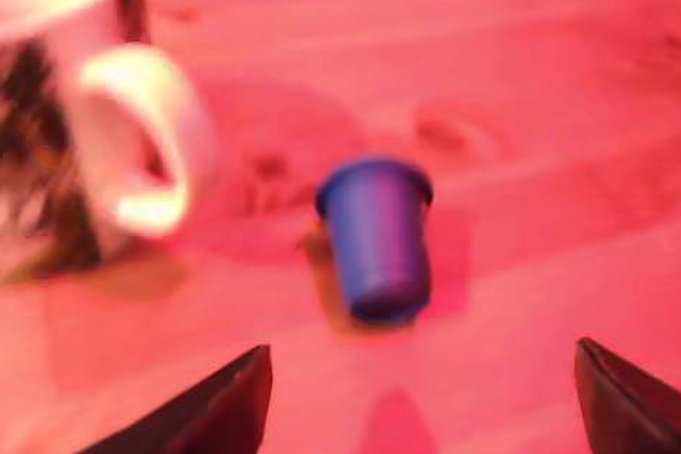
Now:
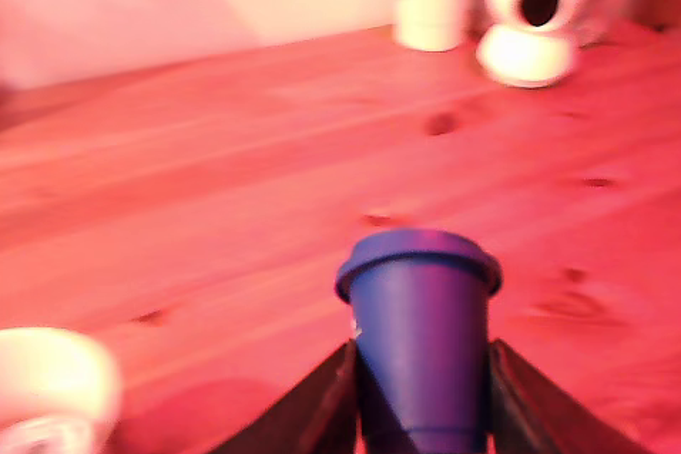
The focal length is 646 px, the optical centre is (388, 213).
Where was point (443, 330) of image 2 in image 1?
moved
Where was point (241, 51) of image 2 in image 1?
out of view
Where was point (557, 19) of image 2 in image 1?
out of view
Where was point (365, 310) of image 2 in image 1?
moved
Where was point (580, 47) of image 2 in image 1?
out of view
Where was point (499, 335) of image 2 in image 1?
[586, 83]
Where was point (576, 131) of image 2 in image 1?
out of view
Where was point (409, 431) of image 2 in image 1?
moved
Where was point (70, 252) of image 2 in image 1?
out of view
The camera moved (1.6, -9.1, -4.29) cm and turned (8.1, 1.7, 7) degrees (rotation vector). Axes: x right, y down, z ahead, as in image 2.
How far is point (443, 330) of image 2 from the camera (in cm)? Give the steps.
In image 1: it moved, so can't triangulate
Depth ≈ 12.4 cm
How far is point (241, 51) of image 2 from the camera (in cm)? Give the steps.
In image 1: out of view, so can't triangulate
Depth ≈ 63.6 cm
